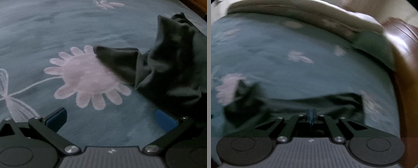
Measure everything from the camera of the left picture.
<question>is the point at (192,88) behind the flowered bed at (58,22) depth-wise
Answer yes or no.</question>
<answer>no</answer>
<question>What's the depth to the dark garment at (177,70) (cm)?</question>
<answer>18.4 centimeters</answer>
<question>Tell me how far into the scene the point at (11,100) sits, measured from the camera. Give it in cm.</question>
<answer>16.5 centimeters</answer>
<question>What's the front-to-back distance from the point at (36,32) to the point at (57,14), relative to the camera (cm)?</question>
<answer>5.9 centimeters</answer>
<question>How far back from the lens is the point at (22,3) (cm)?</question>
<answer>33.9 centimeters</answer>
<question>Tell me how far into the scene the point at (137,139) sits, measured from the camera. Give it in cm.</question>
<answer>17.0 centimeters</answer>
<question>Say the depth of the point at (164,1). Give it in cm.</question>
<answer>62.2 centimeters</answer>
